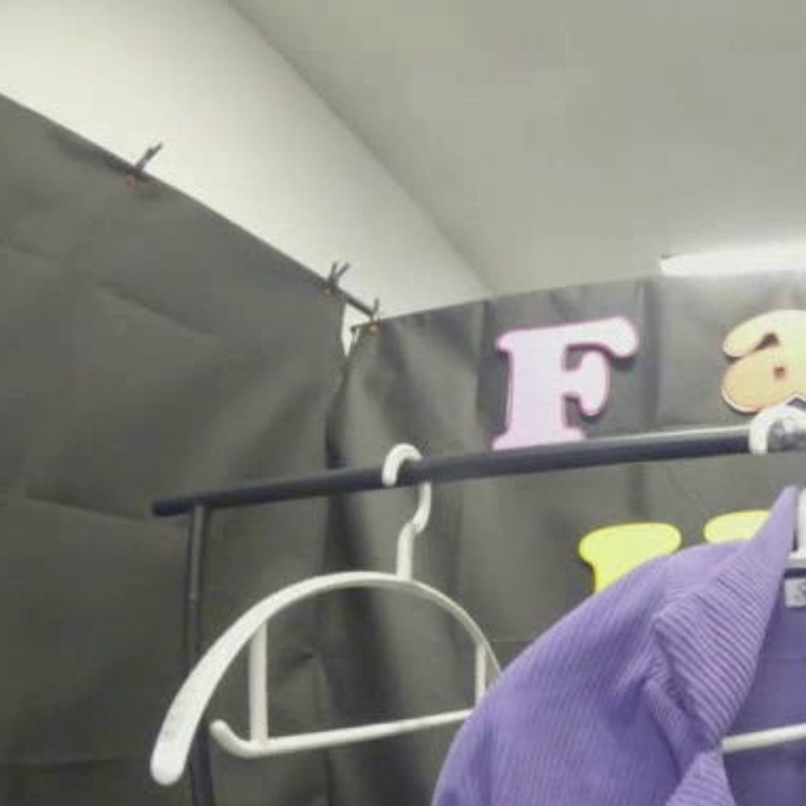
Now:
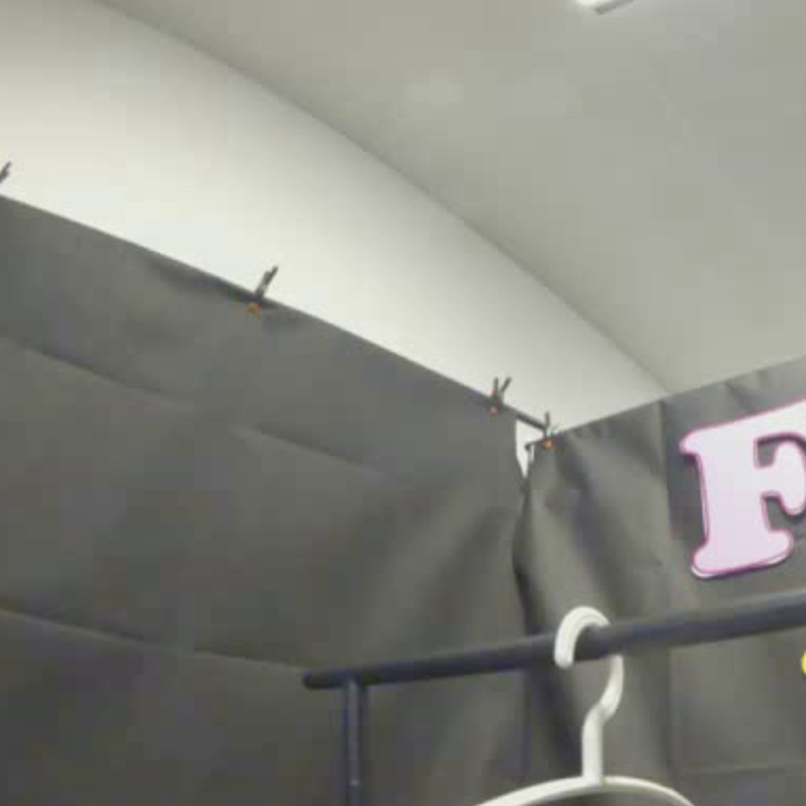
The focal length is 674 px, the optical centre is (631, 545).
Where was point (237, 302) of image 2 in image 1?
[117, 174]
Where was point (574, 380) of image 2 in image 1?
[409, 274]
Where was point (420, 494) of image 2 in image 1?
[248, 367]
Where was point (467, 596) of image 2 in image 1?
[280, 460]
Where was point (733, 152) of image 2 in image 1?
[614, 84]
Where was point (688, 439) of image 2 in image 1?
[505, 338]
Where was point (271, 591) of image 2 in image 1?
[105, 447]
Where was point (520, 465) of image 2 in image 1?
[343, 344]
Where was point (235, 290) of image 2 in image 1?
[118, 162]
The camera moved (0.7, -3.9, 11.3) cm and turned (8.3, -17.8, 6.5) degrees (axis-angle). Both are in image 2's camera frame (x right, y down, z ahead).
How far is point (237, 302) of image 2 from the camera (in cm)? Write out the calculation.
Same point in image 1: (117, 174)
Lens distortion: too large to triangulate
Depth by eye ≈ 100.6 cm
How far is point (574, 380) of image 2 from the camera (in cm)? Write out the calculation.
Same point in image 1: (409, 274)
Lens distortion: too large to triangulate
Depth by eye ≈ 223.0 cm
